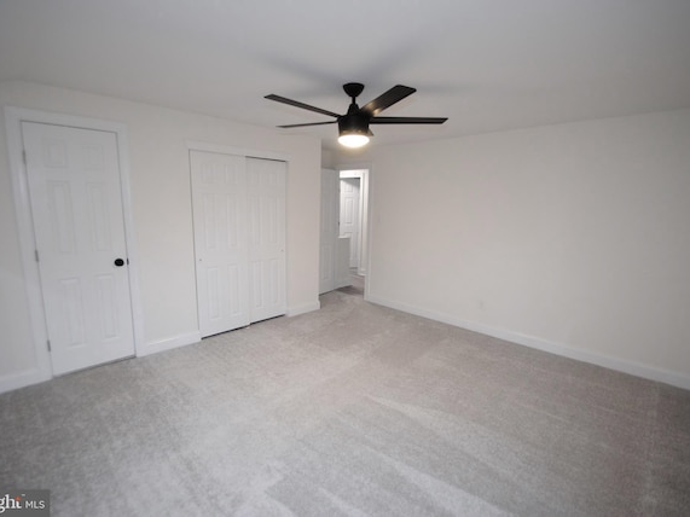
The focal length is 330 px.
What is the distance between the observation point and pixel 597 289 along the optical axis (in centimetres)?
328

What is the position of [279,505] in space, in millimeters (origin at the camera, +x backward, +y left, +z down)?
(-1755, 342, 1307)

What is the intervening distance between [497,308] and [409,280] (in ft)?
4.24

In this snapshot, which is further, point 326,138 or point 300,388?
point 326,138

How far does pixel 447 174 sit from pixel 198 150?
2.97 meters

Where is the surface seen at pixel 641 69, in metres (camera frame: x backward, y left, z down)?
(-1.96, -1.80, -1.15)

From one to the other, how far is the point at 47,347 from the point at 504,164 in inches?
191

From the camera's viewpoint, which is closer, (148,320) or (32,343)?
(32,343)

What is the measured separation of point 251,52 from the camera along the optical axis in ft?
6.36

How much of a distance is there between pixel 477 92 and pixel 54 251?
3.67 meters

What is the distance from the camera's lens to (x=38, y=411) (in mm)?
2496

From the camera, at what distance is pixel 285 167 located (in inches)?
170

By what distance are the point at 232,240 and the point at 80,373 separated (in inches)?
73.4

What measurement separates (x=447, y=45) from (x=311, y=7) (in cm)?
75

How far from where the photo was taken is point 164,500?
178 cm

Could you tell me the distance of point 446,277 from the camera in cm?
445

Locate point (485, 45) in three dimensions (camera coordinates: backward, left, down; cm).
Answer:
(-173, -75, -113)

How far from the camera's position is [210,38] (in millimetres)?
1779

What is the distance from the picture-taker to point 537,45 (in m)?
1.71

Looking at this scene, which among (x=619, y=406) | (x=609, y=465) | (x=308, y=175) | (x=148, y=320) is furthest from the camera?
(x=308, y=175)

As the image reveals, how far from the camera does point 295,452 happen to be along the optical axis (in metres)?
2.12

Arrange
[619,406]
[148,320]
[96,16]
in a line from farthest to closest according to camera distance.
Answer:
[148,320]
[619,406]
[96,16]

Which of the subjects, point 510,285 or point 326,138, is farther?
point 326,138
